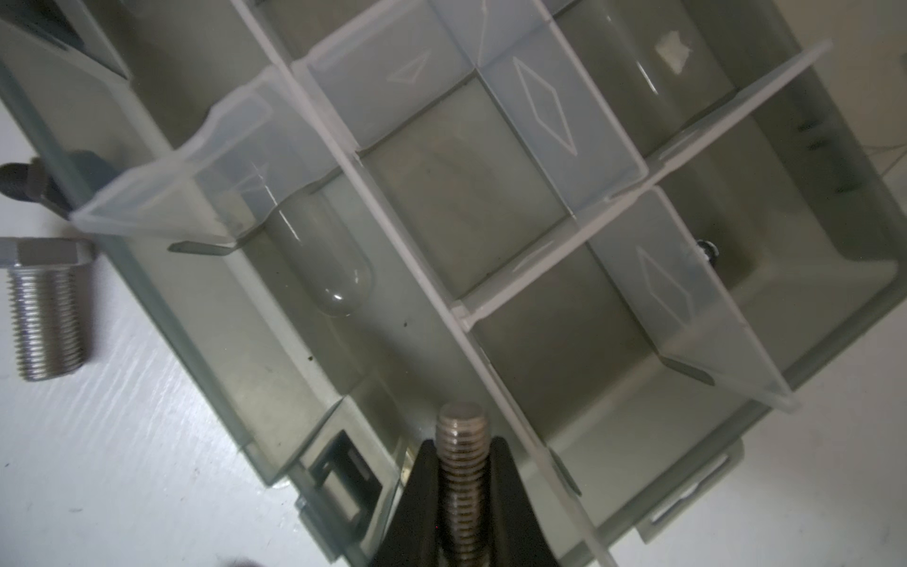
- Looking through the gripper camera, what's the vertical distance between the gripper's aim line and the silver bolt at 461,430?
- The vertical component of the silver bolt at 461,430's offset from the gripper axis, in the wrist image, is 1.9 centimetres up.
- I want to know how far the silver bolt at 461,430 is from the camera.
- The silver bolt at 461,430 sits 8.0 centimetres from the camera.
